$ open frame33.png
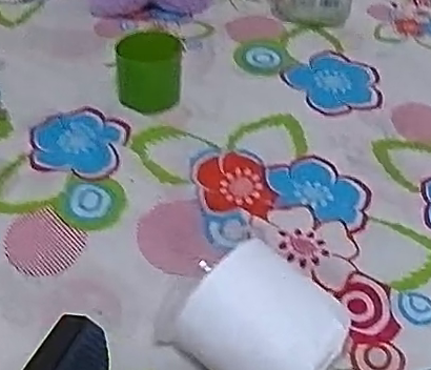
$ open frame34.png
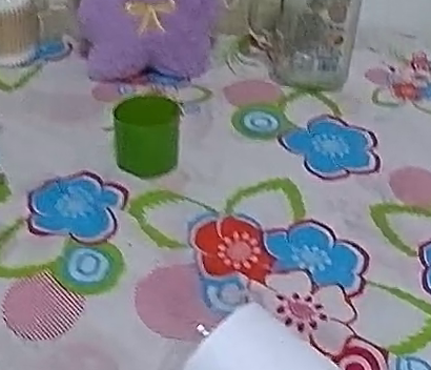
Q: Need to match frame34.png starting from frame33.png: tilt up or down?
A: up
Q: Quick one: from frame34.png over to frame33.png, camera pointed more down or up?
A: down
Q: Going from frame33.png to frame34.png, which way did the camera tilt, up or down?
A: up
